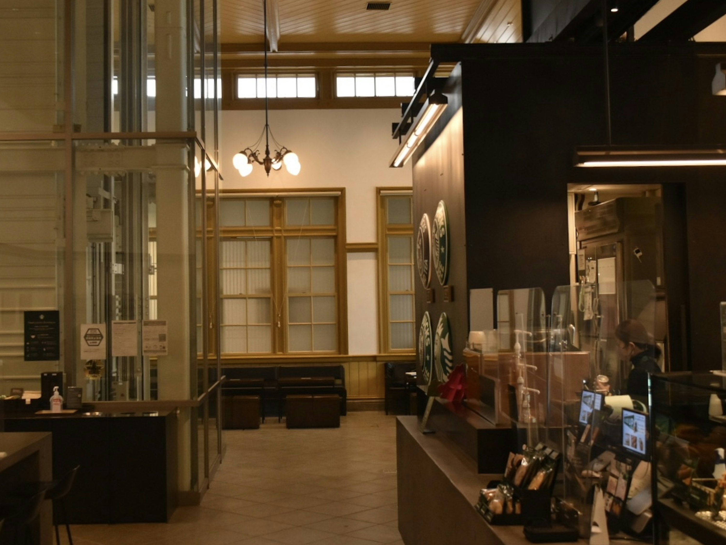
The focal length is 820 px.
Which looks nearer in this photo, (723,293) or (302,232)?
(723,293)

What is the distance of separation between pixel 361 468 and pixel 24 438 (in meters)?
4.91

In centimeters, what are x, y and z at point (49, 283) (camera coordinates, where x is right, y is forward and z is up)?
(-273, 707, -9)

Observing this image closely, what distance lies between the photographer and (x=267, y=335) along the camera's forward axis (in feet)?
44.6

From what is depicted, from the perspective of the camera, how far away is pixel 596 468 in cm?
291

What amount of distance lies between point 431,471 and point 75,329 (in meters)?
3.97

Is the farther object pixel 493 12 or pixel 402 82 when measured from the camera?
pixel 402 82

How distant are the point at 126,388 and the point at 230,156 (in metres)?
7.06

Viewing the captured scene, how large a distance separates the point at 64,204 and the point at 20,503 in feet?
11.2

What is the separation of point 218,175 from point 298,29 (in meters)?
3.91

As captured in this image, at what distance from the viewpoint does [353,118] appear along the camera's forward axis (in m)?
13.6

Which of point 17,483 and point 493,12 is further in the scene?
point 493,12

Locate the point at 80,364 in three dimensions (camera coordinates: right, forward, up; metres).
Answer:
(-2.44, 7.02, -0.80)

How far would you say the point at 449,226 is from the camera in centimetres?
632

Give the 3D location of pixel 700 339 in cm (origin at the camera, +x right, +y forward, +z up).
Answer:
(234, 584, -46)

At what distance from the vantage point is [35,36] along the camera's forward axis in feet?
23.7

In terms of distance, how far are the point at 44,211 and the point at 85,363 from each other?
1390 mm

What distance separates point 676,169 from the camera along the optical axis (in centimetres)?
593

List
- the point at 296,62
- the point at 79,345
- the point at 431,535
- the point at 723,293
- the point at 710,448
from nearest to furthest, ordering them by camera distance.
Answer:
1. the point at 710,448
2. the point at 431,535
3. the point at 723,293
4. the point at 79,345
5. the point at 296,62

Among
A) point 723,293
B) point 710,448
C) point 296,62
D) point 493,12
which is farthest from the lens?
point 296,62

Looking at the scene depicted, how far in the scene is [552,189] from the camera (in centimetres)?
582

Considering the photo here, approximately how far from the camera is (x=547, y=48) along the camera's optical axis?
19.0 feet

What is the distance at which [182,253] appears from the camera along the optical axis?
7.19 metres
